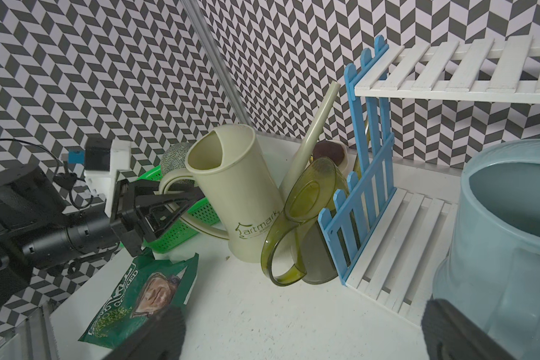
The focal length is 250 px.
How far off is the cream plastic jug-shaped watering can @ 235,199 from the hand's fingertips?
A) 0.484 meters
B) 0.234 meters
B

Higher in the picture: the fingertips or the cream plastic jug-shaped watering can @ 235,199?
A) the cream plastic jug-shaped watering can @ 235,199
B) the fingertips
A

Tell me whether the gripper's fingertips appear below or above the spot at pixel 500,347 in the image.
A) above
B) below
A

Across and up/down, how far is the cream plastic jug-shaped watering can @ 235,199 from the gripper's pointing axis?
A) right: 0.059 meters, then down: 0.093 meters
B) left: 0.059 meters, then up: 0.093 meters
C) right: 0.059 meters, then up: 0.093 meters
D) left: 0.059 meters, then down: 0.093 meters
D

